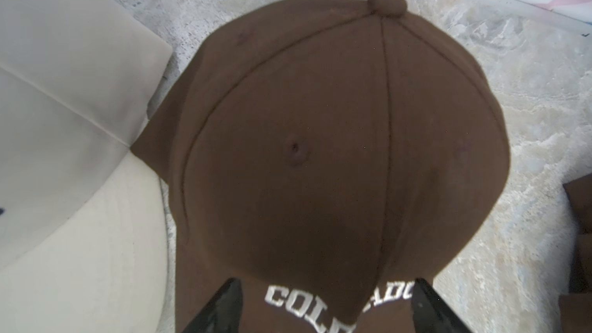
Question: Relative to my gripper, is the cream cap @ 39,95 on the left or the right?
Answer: Left.

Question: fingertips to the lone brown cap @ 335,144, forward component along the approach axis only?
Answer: Approx. 0.5 in.

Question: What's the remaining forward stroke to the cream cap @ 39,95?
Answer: Approx. 1.3 in.

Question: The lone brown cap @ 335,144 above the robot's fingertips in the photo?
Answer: Yes.

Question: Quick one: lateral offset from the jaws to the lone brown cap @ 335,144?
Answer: 0.1 in right.

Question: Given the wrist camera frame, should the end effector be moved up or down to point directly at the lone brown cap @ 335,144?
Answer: Up.

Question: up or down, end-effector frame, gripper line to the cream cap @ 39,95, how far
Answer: 2.2 in up.

